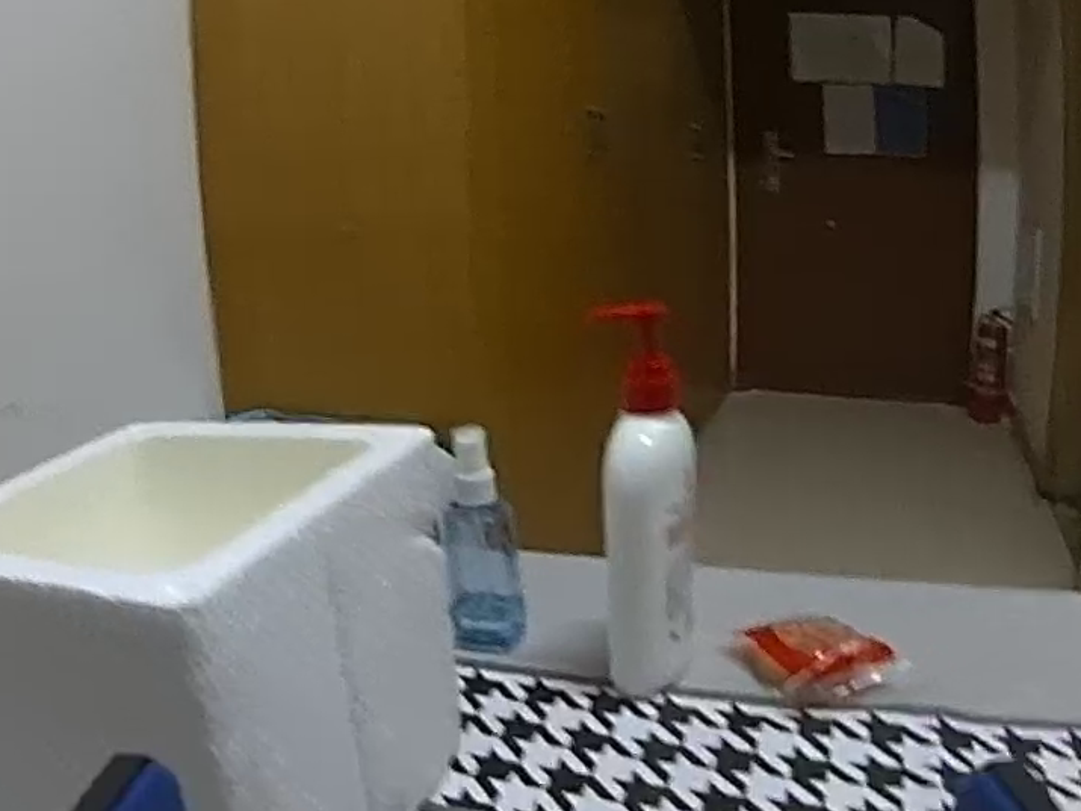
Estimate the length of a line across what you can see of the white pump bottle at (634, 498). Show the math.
Actual span ~ 4.9 cm
Edges: (600, 498), (696, 498)
Span in the image = 696 - 600 = 96 px
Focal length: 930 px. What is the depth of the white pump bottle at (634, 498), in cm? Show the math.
Distance from the camera = focal length * actual span / span in the image = 930 * 4.9 / 96 = 47.5 cm
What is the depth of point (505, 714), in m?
0.472
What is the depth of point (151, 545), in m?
0.429
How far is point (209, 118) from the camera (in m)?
1.603
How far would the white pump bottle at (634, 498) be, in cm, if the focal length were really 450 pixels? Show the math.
Distance from the camera = focal length * actual span / span in the image = 450 * 4.9 / 96 = 23.0 cm
